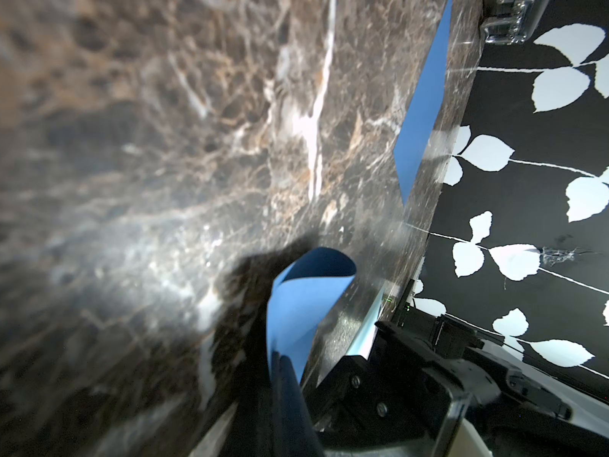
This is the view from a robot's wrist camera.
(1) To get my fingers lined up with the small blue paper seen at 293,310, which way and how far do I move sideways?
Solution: My estimate is 0.7 cm right.
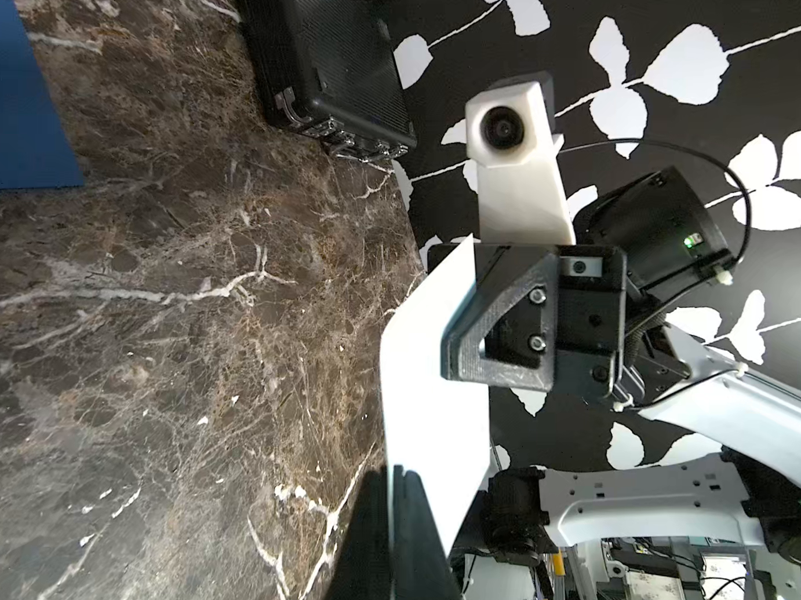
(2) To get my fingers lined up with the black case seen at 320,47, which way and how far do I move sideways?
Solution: My estimate is 8.0 cm left.
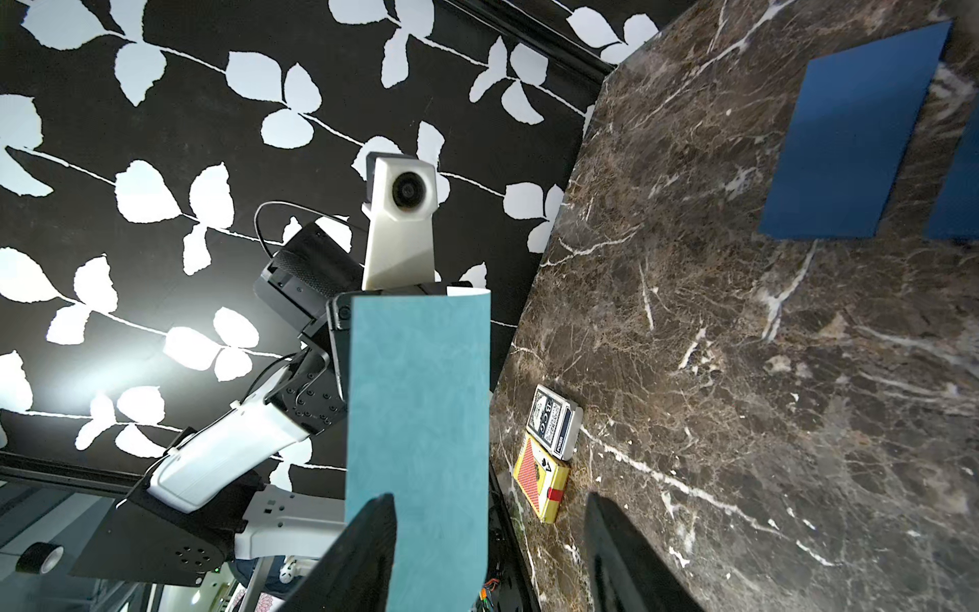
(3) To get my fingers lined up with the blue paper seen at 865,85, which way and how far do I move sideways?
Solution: My estimate is 24.1 cm right.
